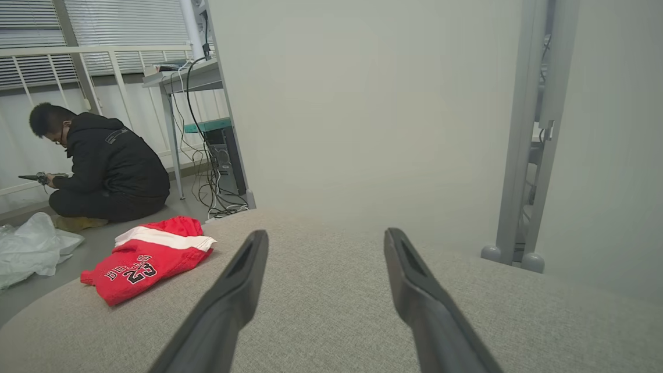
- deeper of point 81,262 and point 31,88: point 31,88
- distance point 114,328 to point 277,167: 81 centimeters
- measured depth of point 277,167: 107 centimeters
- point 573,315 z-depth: 25 centimeters
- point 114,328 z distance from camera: 29 centimeters
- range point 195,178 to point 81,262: 123 centimeters
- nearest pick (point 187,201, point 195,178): point 187,201
